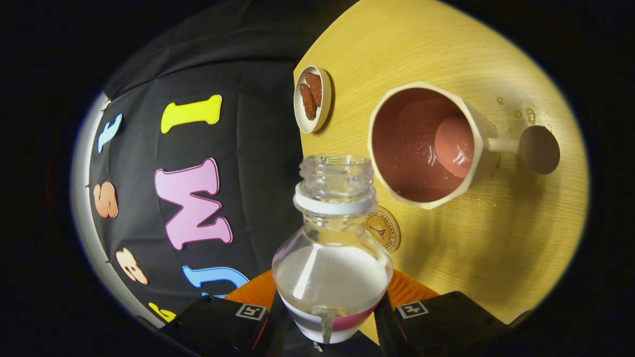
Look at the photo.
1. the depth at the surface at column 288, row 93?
716 mm
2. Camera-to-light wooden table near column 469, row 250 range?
135 mm
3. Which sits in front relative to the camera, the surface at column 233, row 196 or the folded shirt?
not in this picture
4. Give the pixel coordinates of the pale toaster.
not in the image
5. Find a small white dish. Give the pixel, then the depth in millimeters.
column 313, row 99, 426 mm
